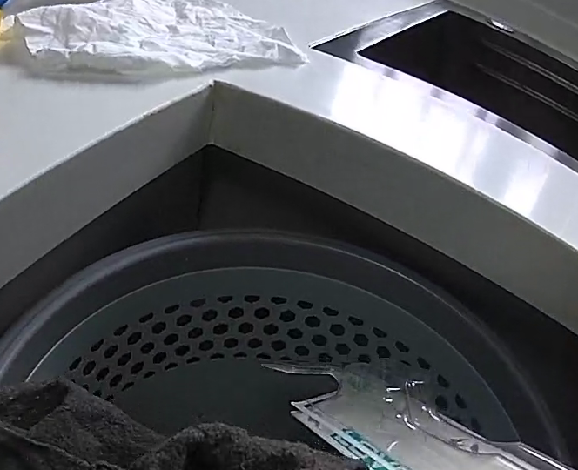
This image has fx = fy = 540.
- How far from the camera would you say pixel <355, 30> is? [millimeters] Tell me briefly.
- Along the camera's viewing axis, pixel <355, 30> is 392 mm out.
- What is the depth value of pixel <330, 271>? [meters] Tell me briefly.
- The range from the camera to pixel <330, 271> is 0.275 m.
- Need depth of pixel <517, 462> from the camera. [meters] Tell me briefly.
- Pixel <517, 462> appears at a camera distance of 0.173 m.
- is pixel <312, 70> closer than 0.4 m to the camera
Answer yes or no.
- yes
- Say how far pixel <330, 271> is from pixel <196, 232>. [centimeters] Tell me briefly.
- The actual distance between pixel <330, 271> and pixel <196, 232> is close to 7.1 cm.
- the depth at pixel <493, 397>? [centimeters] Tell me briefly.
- Relative to the camera, pixel <493, 397> sits at a depth of 24.2 cm.
